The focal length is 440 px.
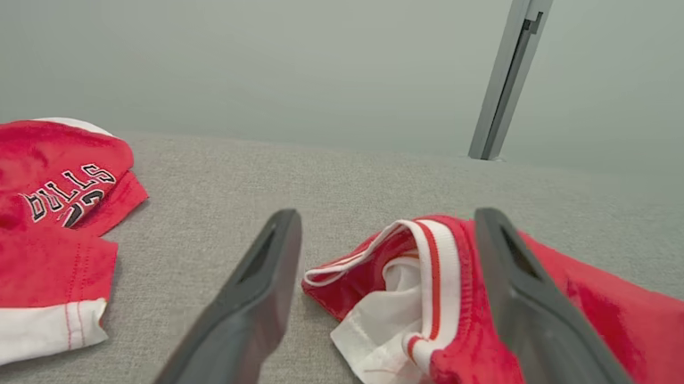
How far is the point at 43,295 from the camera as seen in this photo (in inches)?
8.92

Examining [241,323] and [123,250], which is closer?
[241,323]

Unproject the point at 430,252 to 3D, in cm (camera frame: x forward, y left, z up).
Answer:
(17.5, -3.6, -2.5)

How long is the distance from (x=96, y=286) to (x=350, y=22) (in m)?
0.532

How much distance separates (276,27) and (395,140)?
26.3 centimetres

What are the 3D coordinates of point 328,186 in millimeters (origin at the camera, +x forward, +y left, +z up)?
(373, 10, 4)

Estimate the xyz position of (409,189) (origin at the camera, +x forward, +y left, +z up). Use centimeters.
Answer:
(38.5, -6.1, 0.2)

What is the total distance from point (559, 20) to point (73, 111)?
0.770 meters

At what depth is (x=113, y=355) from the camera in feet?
0.715

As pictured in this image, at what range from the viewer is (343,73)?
0.693m

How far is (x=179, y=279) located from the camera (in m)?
0.262

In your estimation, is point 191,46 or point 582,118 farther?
point 582,118

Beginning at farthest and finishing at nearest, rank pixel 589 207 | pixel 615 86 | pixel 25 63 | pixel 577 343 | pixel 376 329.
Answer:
pixel 615 86, pixel 25 63, pixel 589 207, pixel 376 329, pixel 577 343

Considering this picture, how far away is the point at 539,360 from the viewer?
6.7 cm

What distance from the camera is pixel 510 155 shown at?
797 mm

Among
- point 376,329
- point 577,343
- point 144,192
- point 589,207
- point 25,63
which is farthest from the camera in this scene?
point 25,63

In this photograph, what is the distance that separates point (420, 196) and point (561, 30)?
50.4cm

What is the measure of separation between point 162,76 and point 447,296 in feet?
2.049

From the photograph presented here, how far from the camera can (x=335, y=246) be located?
298 mm

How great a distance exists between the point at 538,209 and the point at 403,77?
0.392 m

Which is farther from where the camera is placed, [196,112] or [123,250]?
[196,112]

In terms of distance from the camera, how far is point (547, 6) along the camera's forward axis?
0.660 m

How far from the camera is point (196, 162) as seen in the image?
39.0 centimetres
